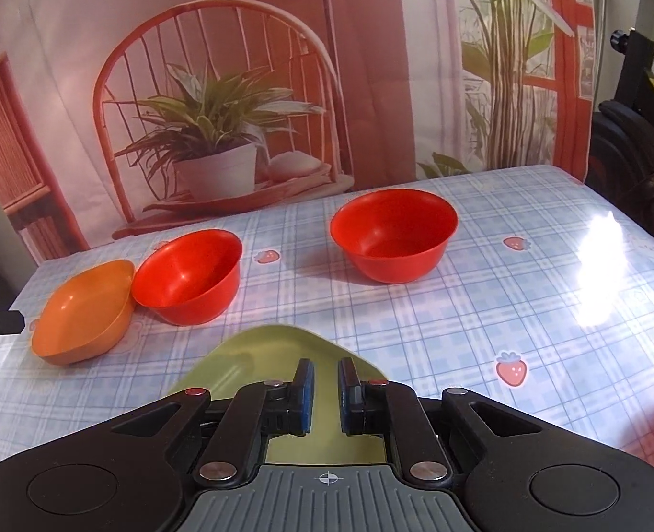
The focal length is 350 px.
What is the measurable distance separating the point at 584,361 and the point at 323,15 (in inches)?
20.76

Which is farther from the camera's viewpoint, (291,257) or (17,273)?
(17,273)

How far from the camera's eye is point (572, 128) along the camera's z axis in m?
0.539

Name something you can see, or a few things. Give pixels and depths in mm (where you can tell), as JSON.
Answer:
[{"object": "exercise bike", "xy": [648, 139]}, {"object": "orange plate", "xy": [82, 316], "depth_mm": 368}, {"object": "green plate", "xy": [274, 345], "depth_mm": 235}]

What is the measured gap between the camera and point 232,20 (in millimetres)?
419

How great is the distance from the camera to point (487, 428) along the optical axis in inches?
2.58

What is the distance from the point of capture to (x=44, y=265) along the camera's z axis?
52.3 centimetres

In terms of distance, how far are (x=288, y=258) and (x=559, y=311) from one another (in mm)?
282

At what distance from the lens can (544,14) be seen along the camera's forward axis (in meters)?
0.412

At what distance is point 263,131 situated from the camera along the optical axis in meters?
0.540

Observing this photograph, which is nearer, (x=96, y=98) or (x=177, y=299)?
(x=177, y=299)

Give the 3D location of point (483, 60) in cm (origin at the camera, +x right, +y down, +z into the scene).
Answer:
(25.7, -34.0, 48.0)

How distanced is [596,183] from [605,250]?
513 millimetres

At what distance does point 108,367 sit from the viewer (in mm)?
303

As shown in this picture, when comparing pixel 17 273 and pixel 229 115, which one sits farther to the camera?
pixel 17 273

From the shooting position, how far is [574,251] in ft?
1.046

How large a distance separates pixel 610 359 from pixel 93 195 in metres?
0.783

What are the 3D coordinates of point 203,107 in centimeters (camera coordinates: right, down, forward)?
(-19.1, -24.9, 50.1)
